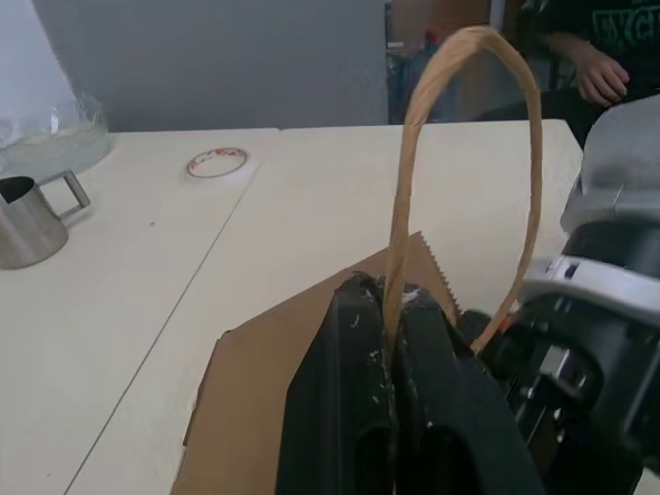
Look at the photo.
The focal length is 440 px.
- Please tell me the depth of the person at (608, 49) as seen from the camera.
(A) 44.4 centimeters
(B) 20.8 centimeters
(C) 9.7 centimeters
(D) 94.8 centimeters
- D
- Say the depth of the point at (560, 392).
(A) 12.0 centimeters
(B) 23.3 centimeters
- A
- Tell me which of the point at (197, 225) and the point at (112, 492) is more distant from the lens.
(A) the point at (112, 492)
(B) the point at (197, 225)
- B
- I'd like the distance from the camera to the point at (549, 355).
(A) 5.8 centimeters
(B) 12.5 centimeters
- B
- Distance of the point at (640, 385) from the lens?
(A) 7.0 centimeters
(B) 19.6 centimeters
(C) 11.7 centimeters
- C
